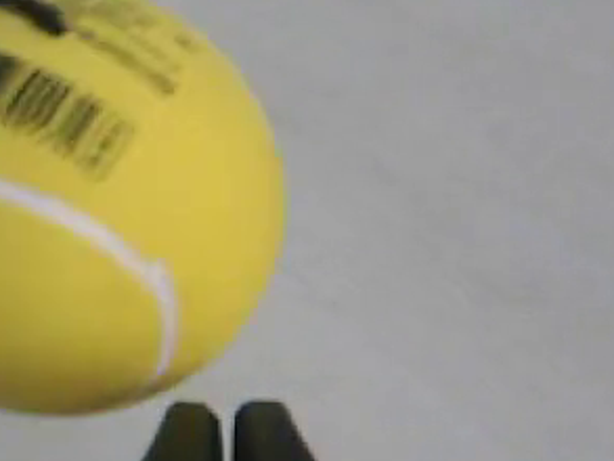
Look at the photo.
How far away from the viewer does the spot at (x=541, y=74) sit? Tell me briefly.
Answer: In this image, the depth of the spot at (x=541, y=74) is roughly 41.8cm.
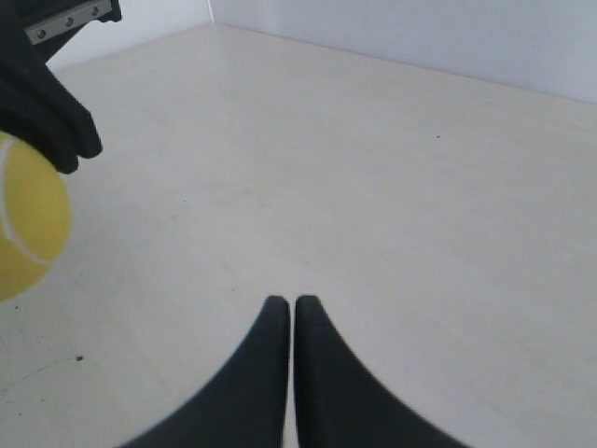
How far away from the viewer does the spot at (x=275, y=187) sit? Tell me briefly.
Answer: In this image, the depth of the spot at (x=275, y=187) is roughly 41.0cm.
